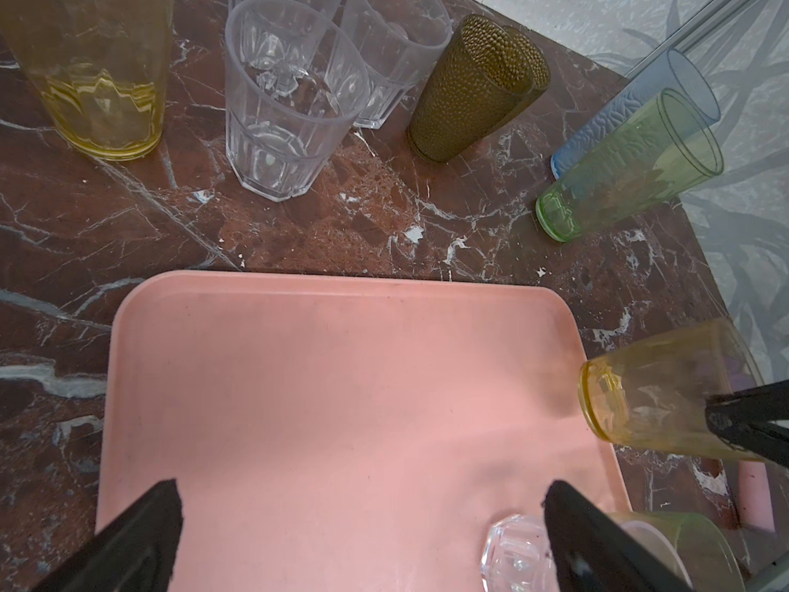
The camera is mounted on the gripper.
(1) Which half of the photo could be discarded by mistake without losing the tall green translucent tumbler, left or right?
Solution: left
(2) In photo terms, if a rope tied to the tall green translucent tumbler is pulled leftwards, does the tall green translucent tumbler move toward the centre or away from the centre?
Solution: toward the centre
